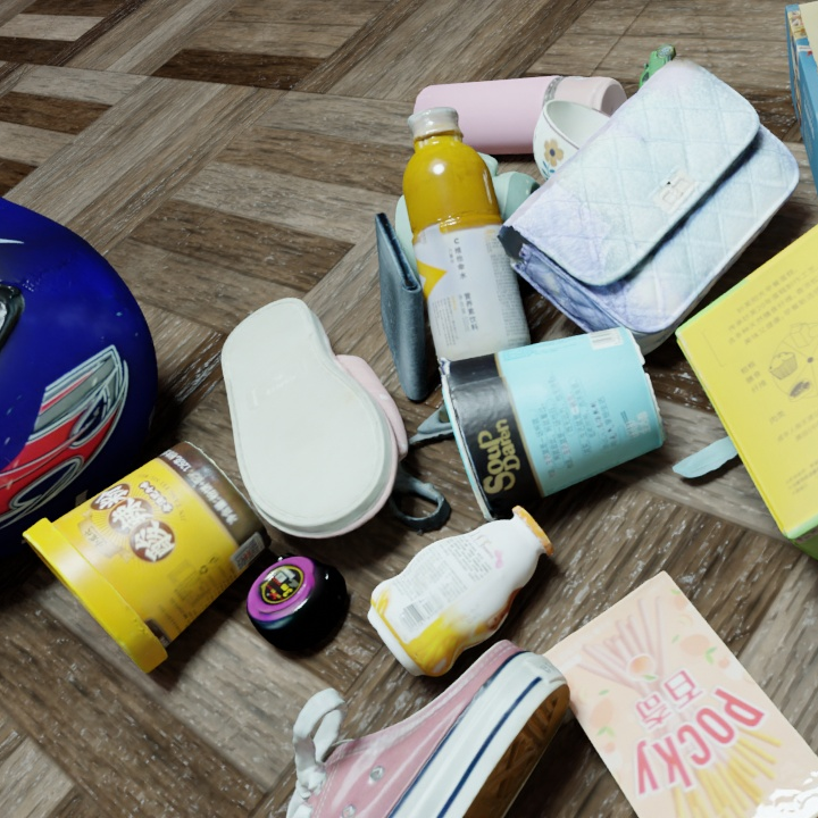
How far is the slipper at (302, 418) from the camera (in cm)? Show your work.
Edge pixels: (299, 298), (299, 538)
True span parallel to the image plane ≈ 17.3 cm
Span in the image = 538 - 298 = 240 px
Focal length ≈ 1040 px
Depth = focal length × true span / span in the image = 1040 × 17.3 / 240 = 75.0 cm
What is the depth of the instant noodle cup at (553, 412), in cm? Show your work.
Edge pixels: (457, 445), (651, 383)
True span parallel to the image plane ≈ 12.6 cm
Span in the image = √((651 - 457)² + (445 - 383)²) = 204 px
Depth = focal length × true span / span in the image = 1040 × 12.6 / 204 = 64.2 cm
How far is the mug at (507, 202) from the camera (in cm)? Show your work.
Edge pixels: (409, 271), (536, 181)
True span parallel to the image plane ≈ 12.1 cm
Span in the image = √((536 - 409)² + (271 - 181)²) = 156 px
Depth = focal length × true span / span in the image = 1040 × 12.1 / 156 = 80.7 cm
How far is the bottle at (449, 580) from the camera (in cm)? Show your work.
Edge pixels: (387, 649), (539, 525)
True span parallel to the image plane ≈ 11.3 cm
Span in the image = √((539 - 387)² + (649 - 525)²) = 196 px
Depth = focal length × true span / span in the image = 1040 × 11.3 / 196 = 60.0 cm
